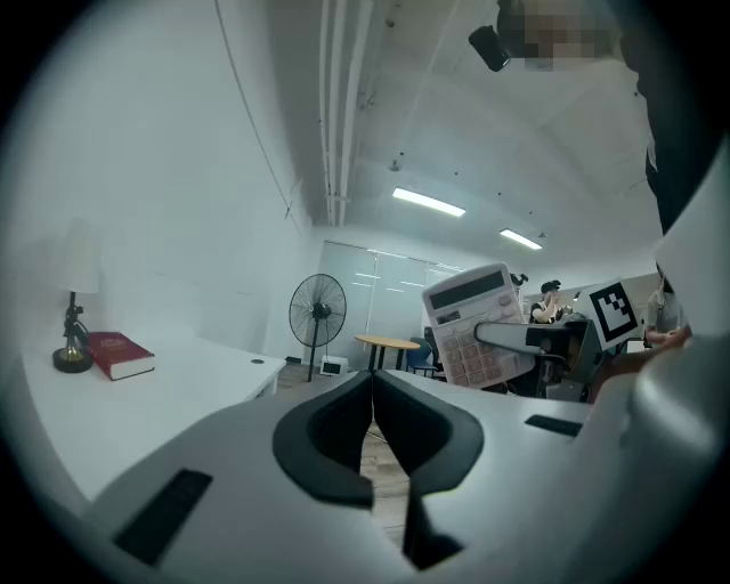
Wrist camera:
Question: Distance of the calculator at pixel (x=465, y=306) from camera < 10 centimetres?
Answer: No.

Question: Looking at this photo, what's the depth of the surface at (x=227, y=170) in cm?
Answer: 72 centimetres.

Question: What's the z-distance of the surface at (x=389, y=286) from the camera in cm?
Answer: 313 centimetres.

Question: Camera-to-surface at (x=456, y=250) range in cm?
Answer: 361 centimetres.

